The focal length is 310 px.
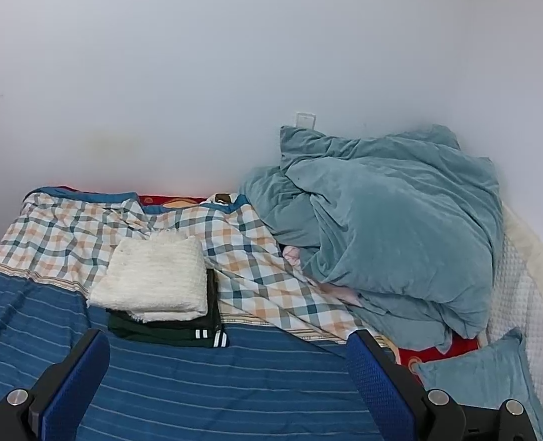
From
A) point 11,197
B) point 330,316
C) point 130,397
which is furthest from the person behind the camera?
point 11,197

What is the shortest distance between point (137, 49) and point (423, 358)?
1519 mm

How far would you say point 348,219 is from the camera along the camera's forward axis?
2.839 feet

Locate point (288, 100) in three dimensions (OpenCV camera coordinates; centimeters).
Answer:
(7.5, -46.5, 116.4)

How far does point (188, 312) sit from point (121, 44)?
1001mm

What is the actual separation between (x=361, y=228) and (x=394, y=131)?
2.098 feet

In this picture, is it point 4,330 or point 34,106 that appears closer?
point 4,330

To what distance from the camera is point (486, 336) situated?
3.009 ft

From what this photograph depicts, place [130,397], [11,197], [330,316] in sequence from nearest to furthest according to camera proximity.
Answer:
[130,397]
[330,316]
[11,197]

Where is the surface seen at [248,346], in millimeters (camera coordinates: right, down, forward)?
(-58, 355, 839)

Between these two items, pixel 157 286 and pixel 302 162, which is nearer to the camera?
pixel 157 286

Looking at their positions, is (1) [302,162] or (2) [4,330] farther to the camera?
(1) [302,162]

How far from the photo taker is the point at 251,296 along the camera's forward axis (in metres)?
0.947

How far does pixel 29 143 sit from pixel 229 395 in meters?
1.369

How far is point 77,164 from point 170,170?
0.450 meters

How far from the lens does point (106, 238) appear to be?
107.8cm

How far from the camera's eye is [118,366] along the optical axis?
0.714 m

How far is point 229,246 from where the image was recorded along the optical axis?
3.486 ft

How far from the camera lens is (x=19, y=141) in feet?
3.595

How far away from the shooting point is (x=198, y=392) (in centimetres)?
70.8

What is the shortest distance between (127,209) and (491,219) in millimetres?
1402

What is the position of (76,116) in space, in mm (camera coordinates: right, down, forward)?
(-802, -460, 1089)

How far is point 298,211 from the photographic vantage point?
1039mm
